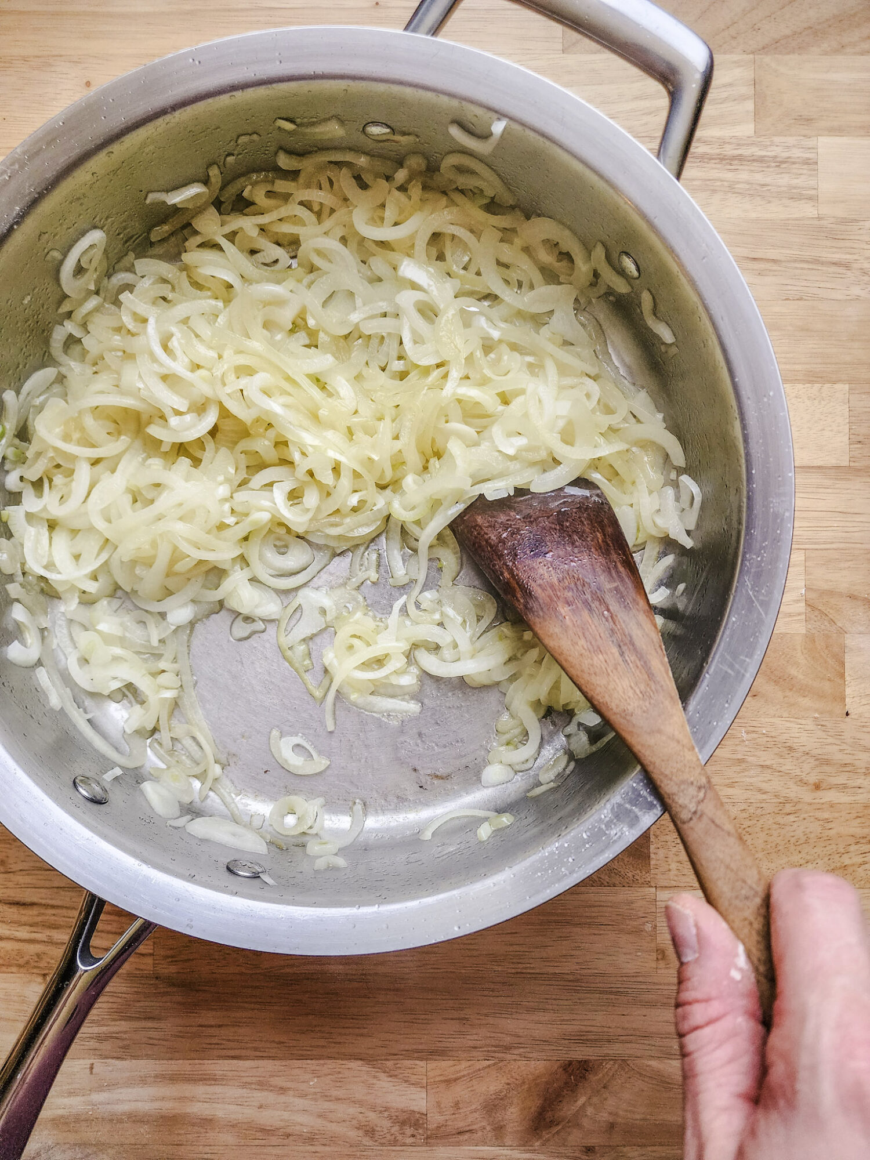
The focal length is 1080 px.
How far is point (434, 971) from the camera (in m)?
0.417
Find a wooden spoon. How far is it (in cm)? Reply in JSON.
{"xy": [618, 675], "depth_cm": 35.0}
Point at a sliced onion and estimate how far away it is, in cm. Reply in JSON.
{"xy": [226, 834], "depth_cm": 40.2}
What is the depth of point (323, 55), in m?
0.343
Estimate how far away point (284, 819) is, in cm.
42.0
